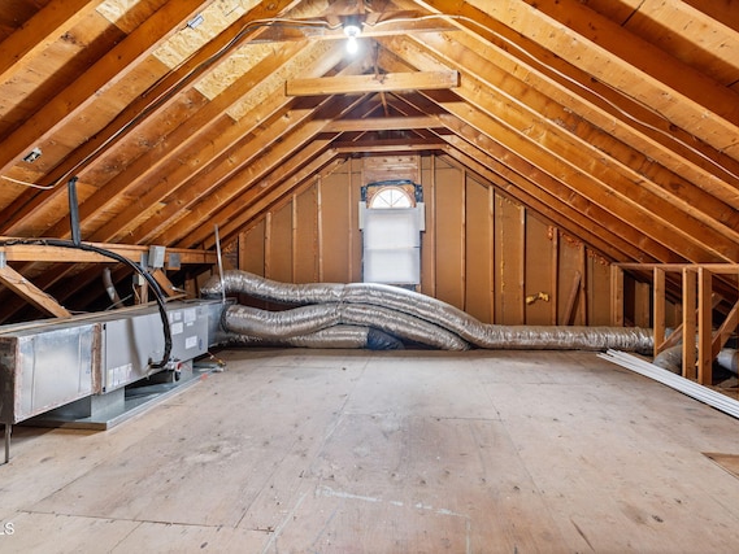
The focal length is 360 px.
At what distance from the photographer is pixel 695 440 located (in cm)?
192

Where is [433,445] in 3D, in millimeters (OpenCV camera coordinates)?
(340, 889, 1895)

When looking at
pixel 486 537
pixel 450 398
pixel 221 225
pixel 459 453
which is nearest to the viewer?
pixel 486 537

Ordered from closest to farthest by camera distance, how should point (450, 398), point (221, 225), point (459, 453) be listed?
1. point (459, 453)
2. point (450, 398)
3. point (221, 225)

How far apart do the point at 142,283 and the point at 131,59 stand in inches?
89.6

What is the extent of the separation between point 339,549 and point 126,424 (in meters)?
1.72

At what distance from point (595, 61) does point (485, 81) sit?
2.77ft

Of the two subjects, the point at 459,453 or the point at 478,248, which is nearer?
the point at 459,453

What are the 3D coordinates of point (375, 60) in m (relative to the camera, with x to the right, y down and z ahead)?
(0.06, -1.79, 3.00)

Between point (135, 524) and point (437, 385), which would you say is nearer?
point (135, 524)

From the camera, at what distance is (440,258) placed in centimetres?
485

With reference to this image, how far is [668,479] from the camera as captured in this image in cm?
156

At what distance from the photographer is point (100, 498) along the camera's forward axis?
1532mm

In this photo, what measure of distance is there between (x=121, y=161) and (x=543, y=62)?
9.30ft

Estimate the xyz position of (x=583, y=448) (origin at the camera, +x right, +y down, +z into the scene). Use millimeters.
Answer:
(1125, 897, 1842)

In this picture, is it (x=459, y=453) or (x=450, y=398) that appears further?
(x=450, y=398)

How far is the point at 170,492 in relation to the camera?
156cm

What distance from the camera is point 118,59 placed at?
1.84 m

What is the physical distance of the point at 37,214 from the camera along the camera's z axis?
101 inches

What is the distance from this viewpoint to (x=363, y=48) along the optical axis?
9.96 ft

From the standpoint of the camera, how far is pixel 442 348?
408 centimetres

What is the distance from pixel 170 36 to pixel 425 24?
4.62ft

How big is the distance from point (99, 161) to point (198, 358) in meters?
2.20
